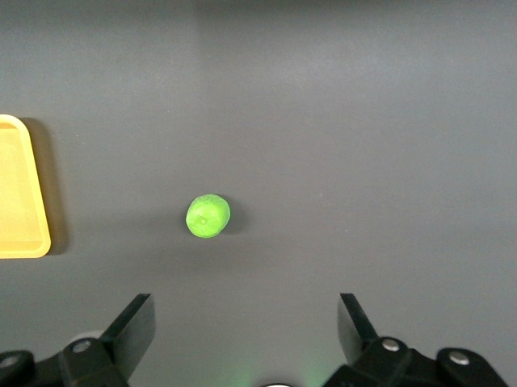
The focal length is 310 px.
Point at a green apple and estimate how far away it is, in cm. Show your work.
Location: (207, 218)
Opposite edges: (191, 231), (223, 199)
Size in pixels = √((223 - 191)² + (231 - 199)²) = 45 px
Actual size ≈ 8.1 cm
Depth = focal length · actual size / size in pixels = 310 · 8.1 / 45 = 55.8 cm
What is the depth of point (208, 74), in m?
0.53
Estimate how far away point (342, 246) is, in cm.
60.2
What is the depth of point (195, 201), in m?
0.55
